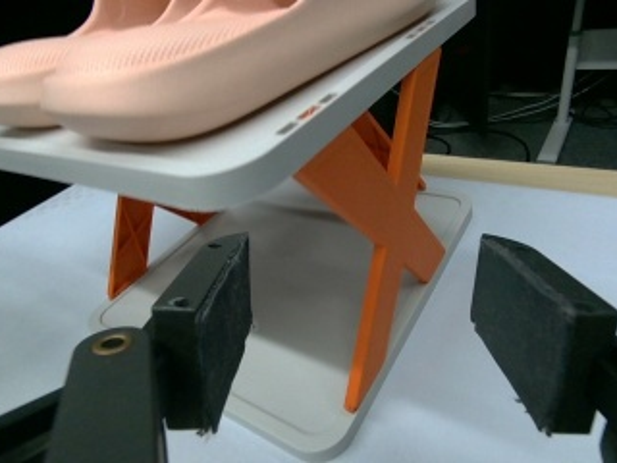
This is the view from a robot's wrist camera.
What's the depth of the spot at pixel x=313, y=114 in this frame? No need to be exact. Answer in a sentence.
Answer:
The spot at pixel x=313, y=114 has a depth from the camera of 15 centimetres.
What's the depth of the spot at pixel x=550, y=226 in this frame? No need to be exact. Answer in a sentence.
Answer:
The spot at pixel x=550, y=226 has a depth from the camera of 33 centimetres.
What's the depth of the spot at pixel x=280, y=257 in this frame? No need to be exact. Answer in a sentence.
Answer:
The spot at pixel x=280, y=257 has a depth from the camera of 36 centimetres.
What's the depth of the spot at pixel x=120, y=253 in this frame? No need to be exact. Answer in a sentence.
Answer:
The spot at pixel x=120, y=253 has a depth from the camera of 35 centimetres.
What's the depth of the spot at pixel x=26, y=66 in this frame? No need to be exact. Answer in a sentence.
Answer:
The spot at pixel x=26, y=66 has a depth from the camera of 19 centimetres.
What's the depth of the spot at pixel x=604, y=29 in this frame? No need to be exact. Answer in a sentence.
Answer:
The spot at pixel x=604, y=29 has a depth from the camera of 152 centimetres.
